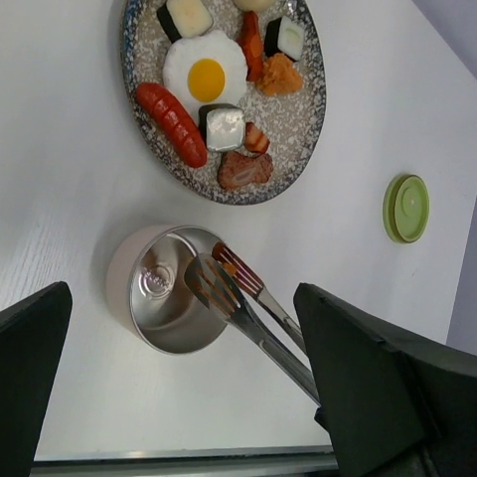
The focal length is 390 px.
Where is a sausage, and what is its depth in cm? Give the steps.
Location: (154, 98)
Edge pixels: (143, 83), (205, 163)
Size in pixels = √((205 - 143)² + (163 - 83)²) = 101 px
Real size ≈ 9.3 cm
Depth = focal length · real size / size in pixels = 390 · 9.3 / 101 = 35.9 cm
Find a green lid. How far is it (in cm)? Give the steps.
Location: (405, 203)
Edge pixels: (406, 175), (406, 242)
Size in pixels = 242 - 175 = 67 px
Real size ≈ 10.8 cm
Depth = focal length · real size / size in pixels = 390 · 10.8 / 67 = 62.9 cm
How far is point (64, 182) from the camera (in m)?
0.337
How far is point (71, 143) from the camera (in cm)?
33.8
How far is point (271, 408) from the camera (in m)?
0.500
